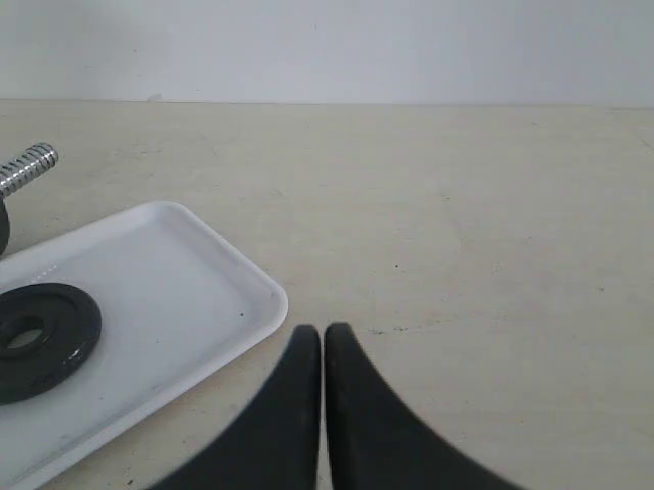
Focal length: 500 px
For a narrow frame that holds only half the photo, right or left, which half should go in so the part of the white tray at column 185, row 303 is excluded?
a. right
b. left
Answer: a. right
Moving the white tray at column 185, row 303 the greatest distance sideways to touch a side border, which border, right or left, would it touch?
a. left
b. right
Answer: b. right
